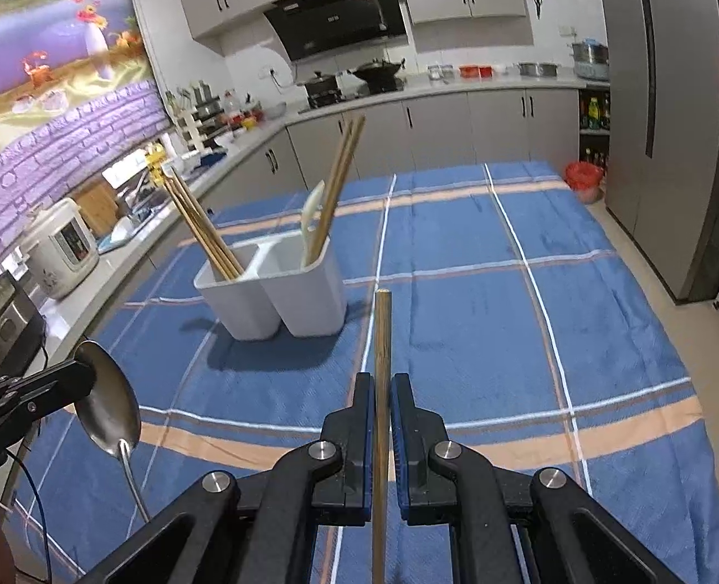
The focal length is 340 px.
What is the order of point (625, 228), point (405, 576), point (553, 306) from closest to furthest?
1. point (405, 576)
2. point (553, 306)
3. point (625, 228)

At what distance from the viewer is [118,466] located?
28.0 cm

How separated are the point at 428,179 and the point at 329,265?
1.221 ft

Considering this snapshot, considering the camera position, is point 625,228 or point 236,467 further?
point 625,228

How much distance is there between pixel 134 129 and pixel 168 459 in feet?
6.031

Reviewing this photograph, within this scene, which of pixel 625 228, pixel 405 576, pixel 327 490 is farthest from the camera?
pixel 625 228

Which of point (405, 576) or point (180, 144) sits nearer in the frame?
point (405, 576)

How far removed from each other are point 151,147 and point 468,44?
7.334 ft

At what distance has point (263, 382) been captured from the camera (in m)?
0.335

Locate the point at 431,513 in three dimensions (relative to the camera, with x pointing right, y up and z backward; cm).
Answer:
(1.6, -5.1, -6.5)

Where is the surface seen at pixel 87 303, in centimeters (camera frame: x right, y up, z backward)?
(-74.8, -2.9, -71.4)

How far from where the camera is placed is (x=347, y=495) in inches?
2.59

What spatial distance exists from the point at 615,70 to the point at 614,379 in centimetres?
184.5

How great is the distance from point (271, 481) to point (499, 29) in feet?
9.207

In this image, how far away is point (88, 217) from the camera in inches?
45.31

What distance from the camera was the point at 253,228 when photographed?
2.098 ft

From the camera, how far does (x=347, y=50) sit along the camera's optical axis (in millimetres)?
2086

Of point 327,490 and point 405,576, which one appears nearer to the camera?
point 327,490

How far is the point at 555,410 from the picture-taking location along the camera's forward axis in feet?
0.755

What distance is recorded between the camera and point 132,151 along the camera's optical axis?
1.398m

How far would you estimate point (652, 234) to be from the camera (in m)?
1.181

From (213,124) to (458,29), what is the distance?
184.9 centimetres

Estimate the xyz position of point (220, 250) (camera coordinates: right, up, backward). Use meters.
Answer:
(-0.165, 0.049, -0.378)
